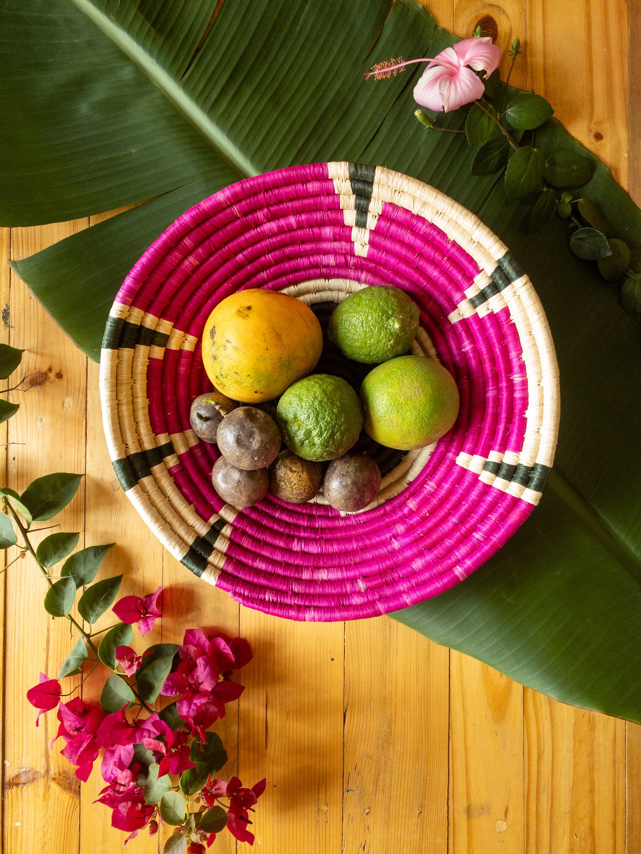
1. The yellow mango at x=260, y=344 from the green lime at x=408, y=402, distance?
About 10.4 cm
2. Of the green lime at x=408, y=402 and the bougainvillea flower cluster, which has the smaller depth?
The green lime
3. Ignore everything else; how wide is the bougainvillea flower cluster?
About 14.9 cm
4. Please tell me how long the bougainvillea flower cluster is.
About 21.6 cm
